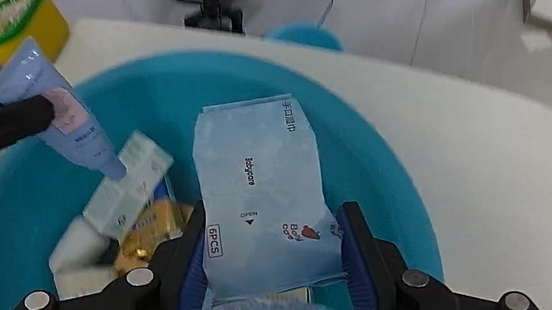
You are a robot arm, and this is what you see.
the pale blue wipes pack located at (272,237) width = 4 cm
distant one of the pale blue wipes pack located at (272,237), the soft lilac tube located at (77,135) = the soft lilac tube
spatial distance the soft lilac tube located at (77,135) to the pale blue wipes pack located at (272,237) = 13 cm
